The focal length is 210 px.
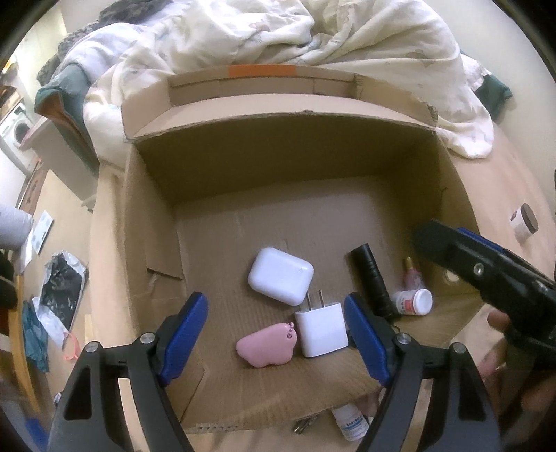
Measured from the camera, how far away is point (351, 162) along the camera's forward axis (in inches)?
8.23

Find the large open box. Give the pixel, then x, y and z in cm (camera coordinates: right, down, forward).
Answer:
[146, 216], at (-8.8, -1.4, 12.6)

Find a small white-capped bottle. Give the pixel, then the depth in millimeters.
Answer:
[414,301], 167 millimeters

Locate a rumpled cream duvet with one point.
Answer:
[313, 38]

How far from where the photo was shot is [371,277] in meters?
0.20

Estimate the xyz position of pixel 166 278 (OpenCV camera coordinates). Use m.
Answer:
(-0.083, 0.032, 0.146)

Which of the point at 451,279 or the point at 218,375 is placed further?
the point at 451,279

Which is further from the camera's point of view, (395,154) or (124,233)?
(395,154)

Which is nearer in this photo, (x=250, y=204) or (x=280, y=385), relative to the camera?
(x=280, y=385)

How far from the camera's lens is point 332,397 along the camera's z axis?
95 millimetres

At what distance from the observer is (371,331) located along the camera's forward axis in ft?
0.26

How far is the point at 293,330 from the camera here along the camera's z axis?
0.17 m

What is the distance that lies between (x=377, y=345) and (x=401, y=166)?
0.23m

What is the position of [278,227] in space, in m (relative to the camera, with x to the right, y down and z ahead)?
(0.003, -0.009, 0.215)

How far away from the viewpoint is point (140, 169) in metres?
0.12

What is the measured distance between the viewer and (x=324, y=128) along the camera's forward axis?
149mm

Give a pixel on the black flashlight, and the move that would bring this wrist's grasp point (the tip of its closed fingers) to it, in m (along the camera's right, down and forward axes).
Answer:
[372,282], offset (0.097, 0.011, 0.065)

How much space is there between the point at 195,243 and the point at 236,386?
135mm

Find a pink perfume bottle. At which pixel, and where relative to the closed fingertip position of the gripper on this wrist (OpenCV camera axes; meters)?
(411,275), offset (0.157, 0.010, 0.079)

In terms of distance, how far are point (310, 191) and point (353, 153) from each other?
64 millimetres

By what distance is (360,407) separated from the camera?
0.14 metres

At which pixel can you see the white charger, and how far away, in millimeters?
[321,329], 168 millimeters

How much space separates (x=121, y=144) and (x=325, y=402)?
0.900 feet
